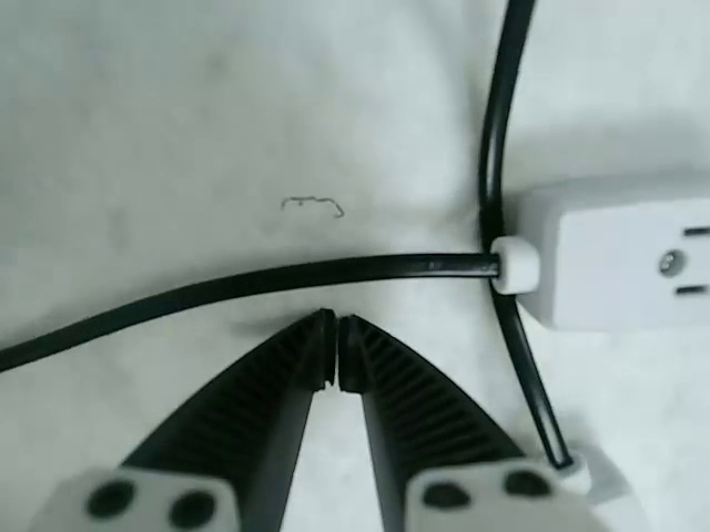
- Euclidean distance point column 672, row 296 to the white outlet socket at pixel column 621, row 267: 14 millimeters
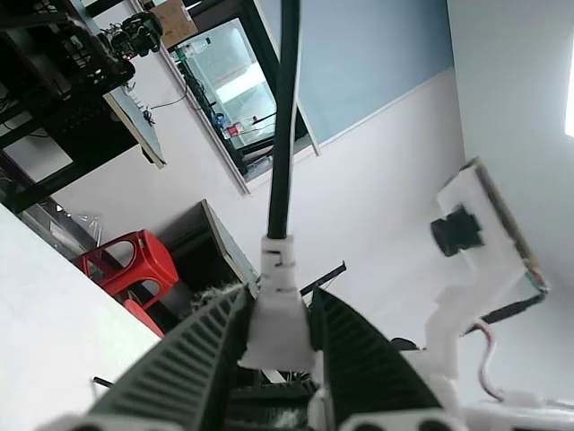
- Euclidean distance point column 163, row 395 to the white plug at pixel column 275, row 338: 40 millimeters
